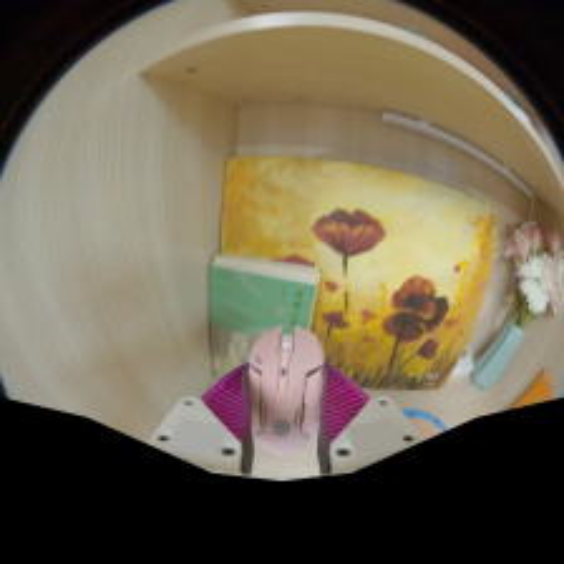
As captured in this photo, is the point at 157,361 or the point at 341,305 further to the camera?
the point at 341,305

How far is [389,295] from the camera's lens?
324 millimetres

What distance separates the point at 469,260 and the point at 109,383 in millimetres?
528

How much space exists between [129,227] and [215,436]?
19.4 centimetres

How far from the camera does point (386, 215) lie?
29.1cm

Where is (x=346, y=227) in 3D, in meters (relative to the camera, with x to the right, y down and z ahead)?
(0.095, -0.079, 0.312)

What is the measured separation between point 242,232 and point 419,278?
0.297 m

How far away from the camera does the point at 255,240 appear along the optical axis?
35.1 cm

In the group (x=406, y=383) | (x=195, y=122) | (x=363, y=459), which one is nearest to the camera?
(x=363, y=459)

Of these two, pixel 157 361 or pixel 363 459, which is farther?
pixel 157 361

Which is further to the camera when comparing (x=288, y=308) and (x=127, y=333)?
(x=288, y=308)

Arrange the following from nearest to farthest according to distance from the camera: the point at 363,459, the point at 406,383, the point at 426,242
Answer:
the point at 363,459 < the point at 426,242 < the point at 406,383

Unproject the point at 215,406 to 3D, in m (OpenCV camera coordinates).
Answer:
(-0.034, 0.063, 0.094)

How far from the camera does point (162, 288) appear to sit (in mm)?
238

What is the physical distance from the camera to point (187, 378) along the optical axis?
0.310m

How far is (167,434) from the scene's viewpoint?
0.211 feet

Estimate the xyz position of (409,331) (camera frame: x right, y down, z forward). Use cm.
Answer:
(22.1, 8.7, 33.2)

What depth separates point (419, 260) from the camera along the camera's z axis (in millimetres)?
296

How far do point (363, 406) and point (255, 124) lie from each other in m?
0.411

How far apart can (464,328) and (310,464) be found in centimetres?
36.9

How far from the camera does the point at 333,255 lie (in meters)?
0.329

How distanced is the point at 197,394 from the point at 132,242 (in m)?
0.297

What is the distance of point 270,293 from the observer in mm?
322
